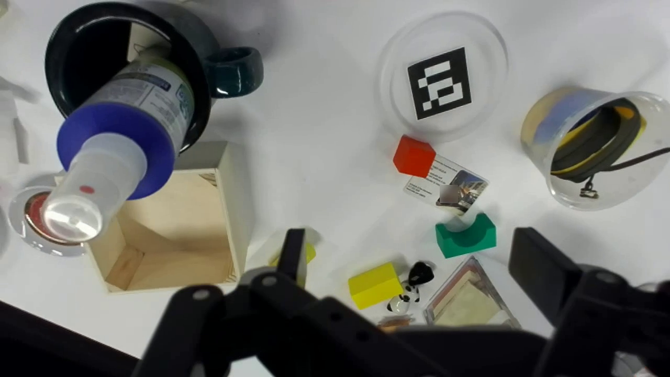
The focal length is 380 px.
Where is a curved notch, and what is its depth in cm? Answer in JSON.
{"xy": [450, 246], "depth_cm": 43.3}
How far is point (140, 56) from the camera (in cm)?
26.9
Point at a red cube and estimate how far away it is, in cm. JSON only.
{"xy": [414, 157], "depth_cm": 37.3}
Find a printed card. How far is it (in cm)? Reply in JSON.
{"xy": [426, 187], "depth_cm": 42.6}
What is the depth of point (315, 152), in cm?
39.5
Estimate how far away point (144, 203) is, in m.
0.41
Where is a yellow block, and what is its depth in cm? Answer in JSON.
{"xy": [374, 286], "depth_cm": 46.0}
